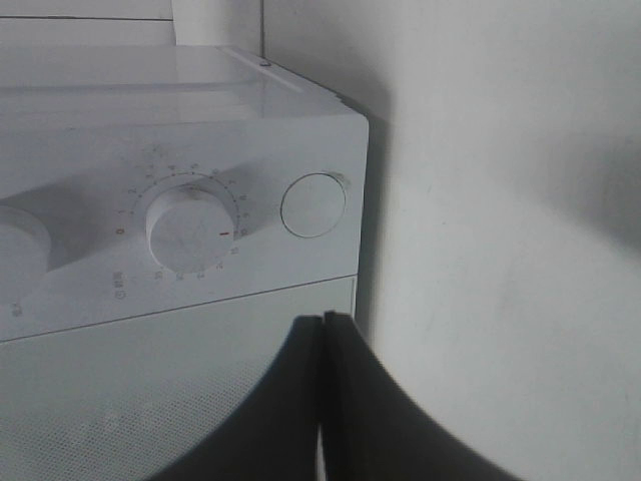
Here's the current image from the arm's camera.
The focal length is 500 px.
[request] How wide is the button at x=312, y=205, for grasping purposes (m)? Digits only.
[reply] 0.035
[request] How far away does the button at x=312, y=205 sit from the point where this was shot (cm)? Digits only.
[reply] 25.4
